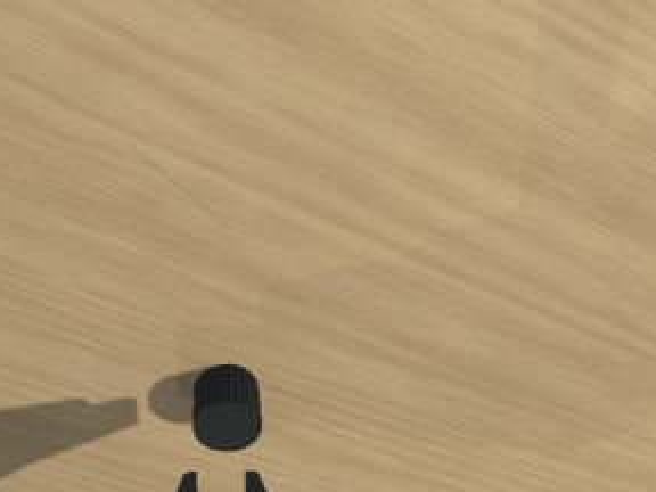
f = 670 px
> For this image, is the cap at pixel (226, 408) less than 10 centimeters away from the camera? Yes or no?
No
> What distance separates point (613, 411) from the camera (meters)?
0.200 meters
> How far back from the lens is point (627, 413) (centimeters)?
20.1 centimeters
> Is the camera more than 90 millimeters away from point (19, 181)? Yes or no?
Yes
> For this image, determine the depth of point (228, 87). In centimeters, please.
13.9 centimeters
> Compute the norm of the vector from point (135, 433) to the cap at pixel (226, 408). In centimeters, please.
3.8 centimeters
